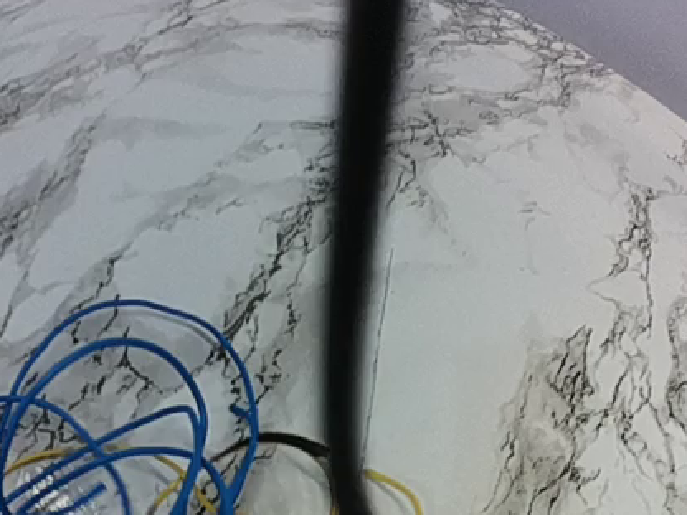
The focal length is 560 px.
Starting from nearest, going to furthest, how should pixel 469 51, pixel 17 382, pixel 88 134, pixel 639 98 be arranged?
pixel 17 382 → pixel 88 134 → pixel 469 51 → pixel 639 98

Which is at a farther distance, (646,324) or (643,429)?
(646,324)

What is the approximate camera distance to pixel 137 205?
19.9 cm

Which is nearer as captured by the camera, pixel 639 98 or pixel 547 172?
pixel 547 172

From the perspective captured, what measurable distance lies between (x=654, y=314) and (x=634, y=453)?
0.255 ft

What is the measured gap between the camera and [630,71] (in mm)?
449

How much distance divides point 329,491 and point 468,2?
401mm

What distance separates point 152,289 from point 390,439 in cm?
9.0

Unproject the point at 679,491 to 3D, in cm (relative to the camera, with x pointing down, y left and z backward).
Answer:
(8.5, -12.6, -16.9)

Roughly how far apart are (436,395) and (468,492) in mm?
34

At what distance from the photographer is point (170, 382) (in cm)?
15.7

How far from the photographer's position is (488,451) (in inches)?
6.52

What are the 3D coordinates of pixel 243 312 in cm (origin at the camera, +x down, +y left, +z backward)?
(1.8, 3.3, -17.9)

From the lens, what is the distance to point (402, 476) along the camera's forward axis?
15.4 centimetres

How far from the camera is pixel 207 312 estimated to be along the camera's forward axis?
176 millimetres

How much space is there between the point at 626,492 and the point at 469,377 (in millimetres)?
71

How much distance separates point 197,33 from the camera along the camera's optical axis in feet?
0.950

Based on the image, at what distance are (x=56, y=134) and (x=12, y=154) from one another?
0.021 metres

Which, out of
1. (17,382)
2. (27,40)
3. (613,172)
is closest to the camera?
(17,382)

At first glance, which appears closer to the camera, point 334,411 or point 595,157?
point 334,411

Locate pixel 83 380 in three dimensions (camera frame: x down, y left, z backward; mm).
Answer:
(35, 77, -150)

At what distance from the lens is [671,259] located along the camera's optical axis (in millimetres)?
260

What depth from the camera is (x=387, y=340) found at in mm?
185
